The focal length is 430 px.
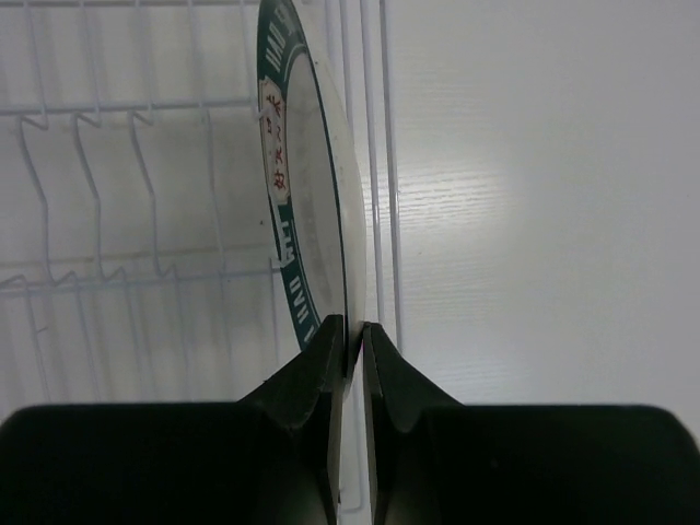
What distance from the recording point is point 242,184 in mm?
296

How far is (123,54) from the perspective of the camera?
27.3 cm

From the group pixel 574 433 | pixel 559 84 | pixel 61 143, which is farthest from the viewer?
pixel 559 84

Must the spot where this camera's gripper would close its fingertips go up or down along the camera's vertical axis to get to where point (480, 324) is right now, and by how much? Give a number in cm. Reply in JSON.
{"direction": "down", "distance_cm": 2.3}

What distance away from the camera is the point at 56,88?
27.1 cm

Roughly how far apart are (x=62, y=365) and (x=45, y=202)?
0.114m

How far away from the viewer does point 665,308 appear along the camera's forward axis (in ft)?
1.183

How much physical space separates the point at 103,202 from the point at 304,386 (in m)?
0.264

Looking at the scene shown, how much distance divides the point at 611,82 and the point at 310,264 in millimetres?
283

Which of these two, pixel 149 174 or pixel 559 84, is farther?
pixel 559 84

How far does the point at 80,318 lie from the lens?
0.294 m

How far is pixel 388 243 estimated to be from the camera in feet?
1.042

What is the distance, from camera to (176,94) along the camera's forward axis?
0.281m

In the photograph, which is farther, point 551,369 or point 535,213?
point 551,369

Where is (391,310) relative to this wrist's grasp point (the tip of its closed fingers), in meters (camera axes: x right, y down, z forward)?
(0.028, 0.010, 0.177)

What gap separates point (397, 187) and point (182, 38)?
0.566 feet

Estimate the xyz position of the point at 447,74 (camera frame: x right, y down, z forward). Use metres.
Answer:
(0.064, -0.137, 0.303)

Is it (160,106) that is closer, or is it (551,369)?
(160,106)

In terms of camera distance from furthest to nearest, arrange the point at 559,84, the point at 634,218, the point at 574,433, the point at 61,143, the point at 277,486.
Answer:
the point at 634,218 > the point at 559,84 > the point at 61,143 > the point at 277,486 > the point at 574,433

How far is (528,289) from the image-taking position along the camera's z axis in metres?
0.340

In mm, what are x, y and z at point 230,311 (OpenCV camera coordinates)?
(-92, 31, 310)

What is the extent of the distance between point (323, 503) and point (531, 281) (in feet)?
0.949

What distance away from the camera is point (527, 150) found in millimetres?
321

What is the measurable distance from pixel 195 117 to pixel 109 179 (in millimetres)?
70

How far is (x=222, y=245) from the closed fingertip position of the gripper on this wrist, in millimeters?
182

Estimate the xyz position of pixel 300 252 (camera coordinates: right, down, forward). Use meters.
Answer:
(-0.027, -0.007, 0.199)

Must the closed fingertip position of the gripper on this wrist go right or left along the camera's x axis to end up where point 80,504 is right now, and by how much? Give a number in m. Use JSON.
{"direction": "left", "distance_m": 0.016}
